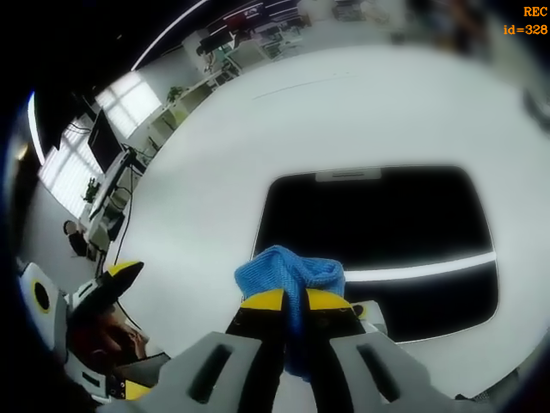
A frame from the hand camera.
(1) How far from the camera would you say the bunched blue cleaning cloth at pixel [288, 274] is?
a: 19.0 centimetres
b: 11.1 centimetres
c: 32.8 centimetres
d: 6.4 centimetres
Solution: b
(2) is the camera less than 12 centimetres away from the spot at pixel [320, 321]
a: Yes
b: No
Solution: a
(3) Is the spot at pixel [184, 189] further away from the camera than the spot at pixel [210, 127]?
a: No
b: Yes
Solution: a
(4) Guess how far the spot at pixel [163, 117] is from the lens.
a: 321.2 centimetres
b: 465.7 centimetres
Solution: a
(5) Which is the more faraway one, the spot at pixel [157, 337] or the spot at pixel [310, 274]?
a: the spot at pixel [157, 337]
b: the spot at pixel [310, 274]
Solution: a
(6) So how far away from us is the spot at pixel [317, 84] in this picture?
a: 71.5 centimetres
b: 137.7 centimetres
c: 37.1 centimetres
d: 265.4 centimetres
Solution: c
